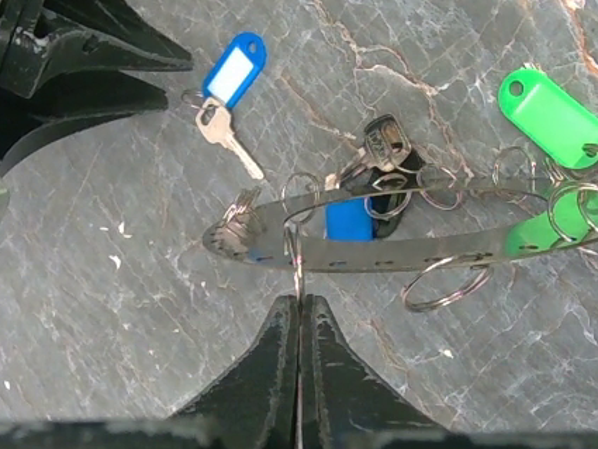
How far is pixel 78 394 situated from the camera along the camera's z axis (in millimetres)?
464

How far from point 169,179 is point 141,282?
77mm

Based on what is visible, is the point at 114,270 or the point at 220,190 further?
the point at 114,270

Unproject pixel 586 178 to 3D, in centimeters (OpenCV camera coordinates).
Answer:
(11.3, -1.8, 23.8)

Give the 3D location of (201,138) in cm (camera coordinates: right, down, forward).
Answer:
(-5.4, -4.8, 34.4)

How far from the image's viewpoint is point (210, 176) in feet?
1.136

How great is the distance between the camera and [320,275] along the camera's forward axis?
321mm

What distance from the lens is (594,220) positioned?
235 mm

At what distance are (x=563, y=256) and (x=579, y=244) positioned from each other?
1.5 centimetres

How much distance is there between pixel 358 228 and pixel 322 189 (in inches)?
1.16

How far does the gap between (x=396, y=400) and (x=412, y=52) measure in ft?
0.694

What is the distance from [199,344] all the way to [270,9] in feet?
0.666

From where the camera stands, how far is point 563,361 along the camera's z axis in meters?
0.261

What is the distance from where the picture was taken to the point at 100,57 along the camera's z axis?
9.96 inches

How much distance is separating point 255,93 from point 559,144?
0.152 metres

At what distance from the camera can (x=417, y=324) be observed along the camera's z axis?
0.968ft

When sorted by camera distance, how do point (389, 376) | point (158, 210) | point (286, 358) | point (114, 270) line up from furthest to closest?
point (114, 270), point (158, 210), point (389, 376), point (286, 358)

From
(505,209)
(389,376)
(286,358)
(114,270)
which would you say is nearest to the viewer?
(286,358)

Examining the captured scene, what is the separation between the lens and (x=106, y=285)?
41.7 cm

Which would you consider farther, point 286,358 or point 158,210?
point 158,210

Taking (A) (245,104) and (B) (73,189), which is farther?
(B) (73,189)

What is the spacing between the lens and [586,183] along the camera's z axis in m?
0.234

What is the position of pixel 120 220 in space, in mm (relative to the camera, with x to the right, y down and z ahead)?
(-115, -3, 395)
